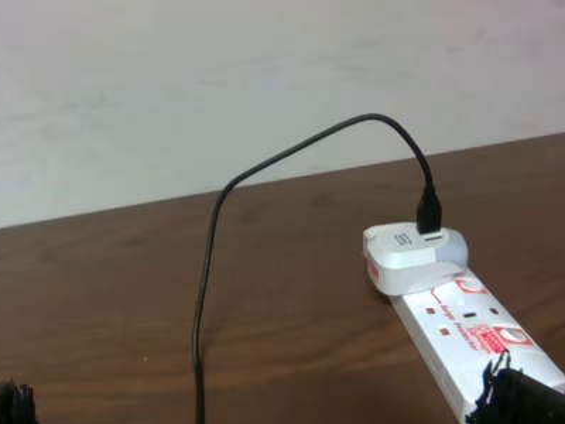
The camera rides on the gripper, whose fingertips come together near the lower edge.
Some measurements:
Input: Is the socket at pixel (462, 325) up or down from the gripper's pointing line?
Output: down
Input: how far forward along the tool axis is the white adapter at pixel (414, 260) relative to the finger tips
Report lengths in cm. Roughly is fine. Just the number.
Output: 23
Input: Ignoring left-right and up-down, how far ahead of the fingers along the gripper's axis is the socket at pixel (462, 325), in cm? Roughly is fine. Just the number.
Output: 18
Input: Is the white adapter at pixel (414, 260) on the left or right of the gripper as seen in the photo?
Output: right
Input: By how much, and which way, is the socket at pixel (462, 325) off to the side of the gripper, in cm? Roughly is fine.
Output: 14 to the right
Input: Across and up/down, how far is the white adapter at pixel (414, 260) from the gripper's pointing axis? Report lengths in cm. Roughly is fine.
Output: 12 to the right / 7 down
